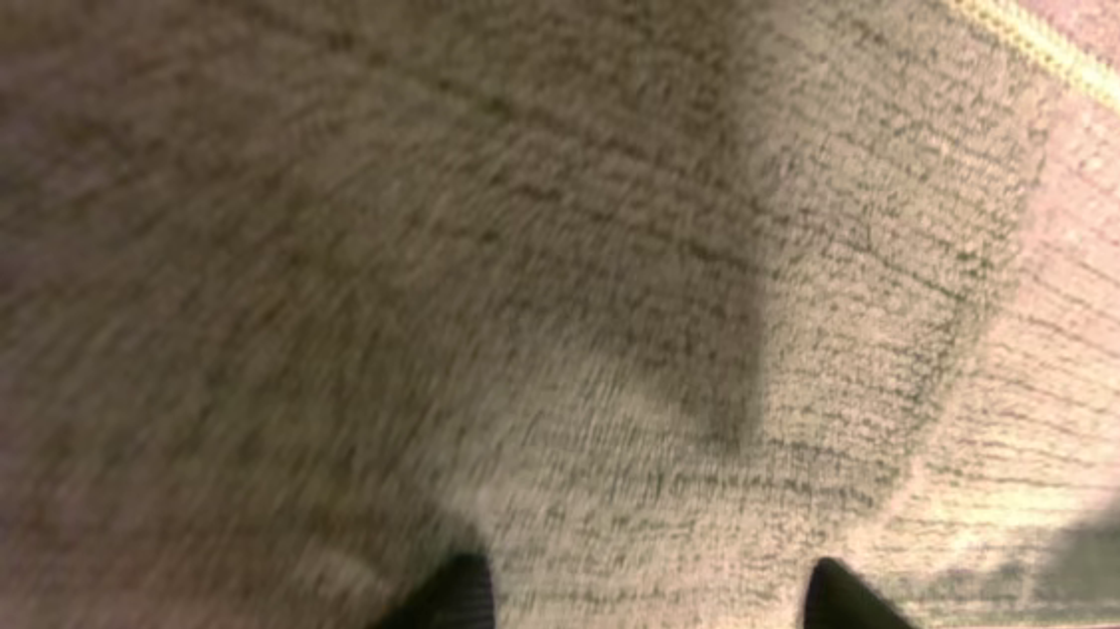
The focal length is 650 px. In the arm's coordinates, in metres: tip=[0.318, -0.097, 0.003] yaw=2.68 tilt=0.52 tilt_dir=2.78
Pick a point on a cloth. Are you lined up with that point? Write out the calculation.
Cloth: pixel (665, 297)
Going straight down, the gripper lands at: (590, 530)
Offset right in the image ≈ 0.012 m
Offset up in the image ≈ 0.038 m
Image right, in the arm's axes = (cos(yaw), sin(yaw)) = (cos(2.68), sin(2.68)) = (-0.895, 0.445)
Image up, in the arm's axes = (-sin(yaw), cos(yaw)) = (-0.445, -0.895)
Move = offset right × image right + offset up × image up = 0.012 × (-0.895, 0.445) + 0.038 × (-0.445, -0.895) = (-0.028, -0.029) m
New position = tip + move = (0.318, -0.097) + (-0.028, -0.029) = (0.290, -0.126) m
Length of the move = √((-0.028)² + (-0.029)²) = 0.040 m
Lined up (within 0.02 m)? 0.040 ≥ 0.02, so no
